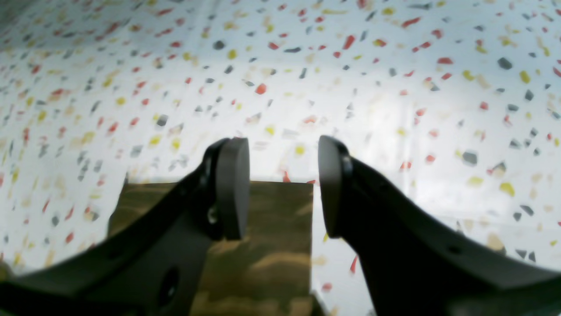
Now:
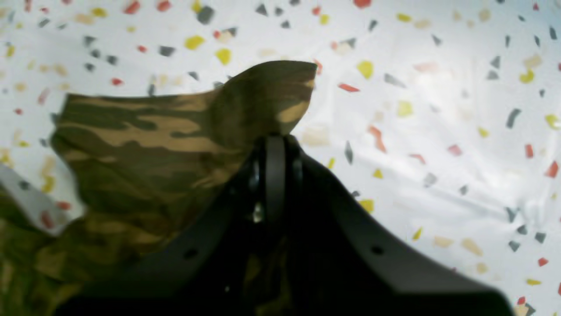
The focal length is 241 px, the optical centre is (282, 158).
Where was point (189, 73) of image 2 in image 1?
[154, 161]
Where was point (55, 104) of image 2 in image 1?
[55, 208]
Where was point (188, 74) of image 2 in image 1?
[153, 162]
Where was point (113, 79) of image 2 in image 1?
[98, 182]
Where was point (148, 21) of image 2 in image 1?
[121, 134]
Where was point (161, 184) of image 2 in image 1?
hidden
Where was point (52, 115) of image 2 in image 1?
[53, 219]
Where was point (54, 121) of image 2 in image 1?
[54, 221]
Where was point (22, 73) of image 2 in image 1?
[28, 192]
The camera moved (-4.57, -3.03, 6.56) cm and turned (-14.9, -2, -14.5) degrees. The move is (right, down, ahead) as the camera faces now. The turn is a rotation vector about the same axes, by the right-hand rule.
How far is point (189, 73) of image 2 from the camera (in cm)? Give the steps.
In image 1: (154, 161)
Lens distortion: small
With the camera's turn undone = (154, 161) rotated by (14.9, 2, 14.5) degrees = (170, 66)
Parallax in x = 170 - 189 = -19 px
Pixels from centre = 170 - 282 = -112 px
Depth = (focal length * move right - pixels from centre * move ahead) / parallax = (241 * (-4.57) - (-112) * 6.56) / (-19) = (-1101.37 - (-734.72)) / (-19) = -366.65 / (-19) = 19.3 cm
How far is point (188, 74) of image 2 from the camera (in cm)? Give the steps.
In image 1: (153, 162)
Lens distortion: small
With the camera's turn undone = (153, 162) rotated by (14.9, 2, 14.5) degrees = (169, 66)
Parallax in x = 169 - 188 = -19 px
Pixels from centre = 169 - 282 = -113 px
Depth = (focal length * move right - pixels from centre * move ahead) / parallax = (241 * (-4.57) - (-113) * 6.56) / (-19) = (-1101.37 - (-741.28)) / (-19) = -360.09 / (-19) = 19.0 cm
